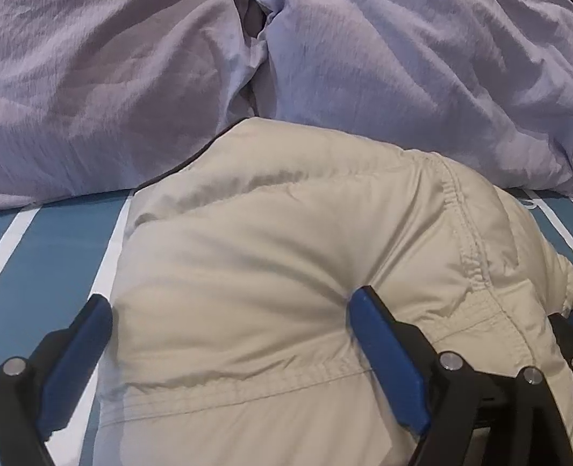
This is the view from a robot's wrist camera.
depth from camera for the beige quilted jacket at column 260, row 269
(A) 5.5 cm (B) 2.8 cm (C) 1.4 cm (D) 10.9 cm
D
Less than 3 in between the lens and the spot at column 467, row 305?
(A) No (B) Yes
A
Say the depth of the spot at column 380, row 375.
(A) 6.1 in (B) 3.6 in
B
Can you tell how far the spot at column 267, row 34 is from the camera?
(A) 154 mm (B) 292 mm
B
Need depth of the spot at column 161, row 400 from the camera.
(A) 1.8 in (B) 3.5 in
B
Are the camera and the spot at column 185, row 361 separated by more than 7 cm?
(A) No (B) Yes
B
